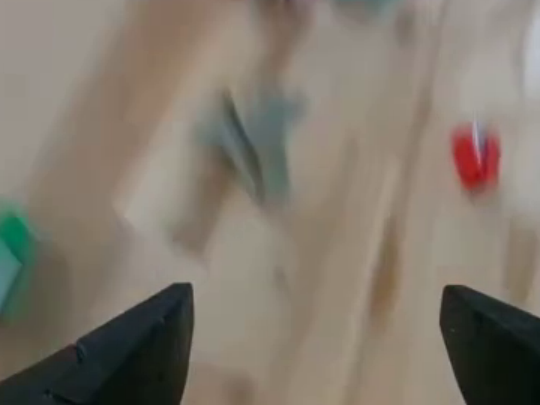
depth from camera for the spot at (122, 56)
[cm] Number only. 23.5
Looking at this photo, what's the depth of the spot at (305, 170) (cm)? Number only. 26.7
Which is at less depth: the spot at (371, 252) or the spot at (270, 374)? spot at (270, 374)
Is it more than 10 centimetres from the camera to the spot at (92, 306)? Yes.
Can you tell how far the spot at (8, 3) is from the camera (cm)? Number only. 21.7
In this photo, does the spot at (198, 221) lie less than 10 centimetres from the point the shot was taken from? No.
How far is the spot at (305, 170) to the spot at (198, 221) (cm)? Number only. 7.0
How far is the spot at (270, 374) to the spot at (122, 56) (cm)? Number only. 16.6
